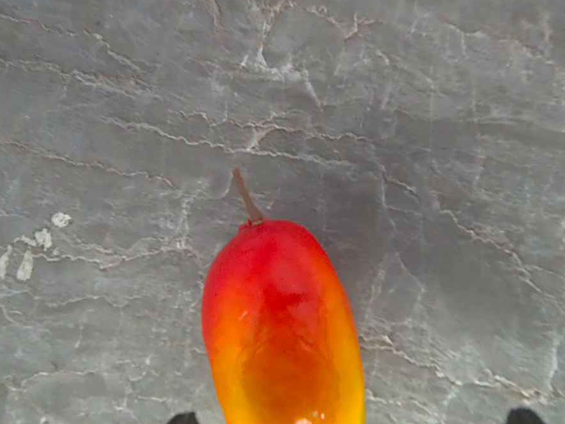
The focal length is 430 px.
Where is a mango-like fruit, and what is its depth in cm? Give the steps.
Location: (280, 332)
Endpoints: (207, 350), (351, 315)
Size in the image = √((351 - 207)² + (350 - 315)²) = 148 px
Real size ≈ 4.4 cm
Distance from the camera = focal length × real size / size in the image = 430 × 4.4 / 148 = 12.8 cm
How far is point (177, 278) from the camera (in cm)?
16.5
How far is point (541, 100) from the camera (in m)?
0.169
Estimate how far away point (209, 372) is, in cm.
16.2
